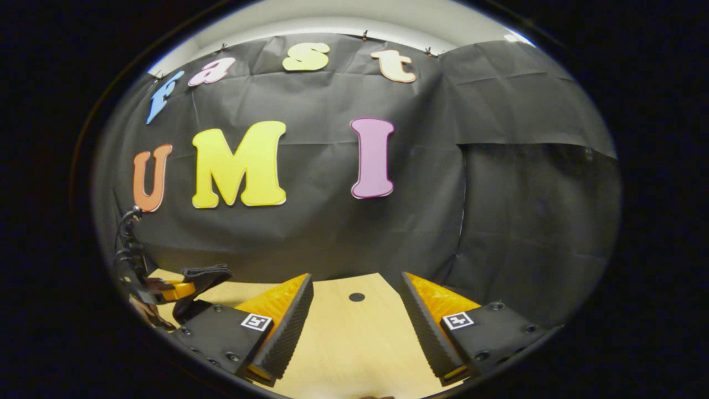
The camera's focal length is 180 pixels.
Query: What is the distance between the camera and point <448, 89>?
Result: 604mm
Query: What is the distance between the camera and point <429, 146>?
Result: 642mm
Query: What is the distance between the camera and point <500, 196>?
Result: 542mm
